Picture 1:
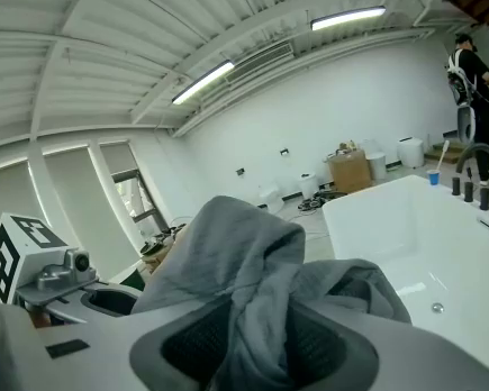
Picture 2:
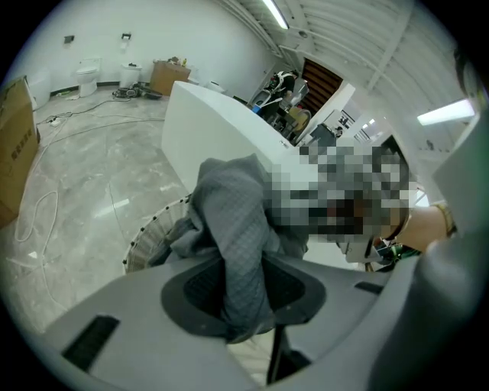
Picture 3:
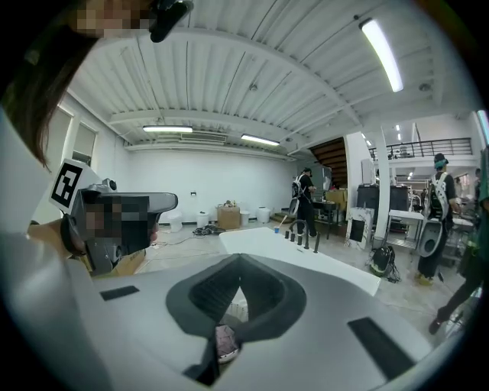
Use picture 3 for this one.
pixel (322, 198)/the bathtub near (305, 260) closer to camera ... the bathtub near (305, 260)
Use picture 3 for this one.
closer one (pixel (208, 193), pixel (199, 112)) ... pixel (199, 112)
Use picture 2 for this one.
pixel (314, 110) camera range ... 3.23 meters
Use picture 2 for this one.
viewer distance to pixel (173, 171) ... 0.79 meters
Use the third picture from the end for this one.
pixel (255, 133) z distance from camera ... 3.62 meters
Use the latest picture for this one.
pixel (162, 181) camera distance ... 3.22 meters
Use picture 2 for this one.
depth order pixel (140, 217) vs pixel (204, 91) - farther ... pixel (204, 91)
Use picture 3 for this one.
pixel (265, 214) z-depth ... 3.93 meters
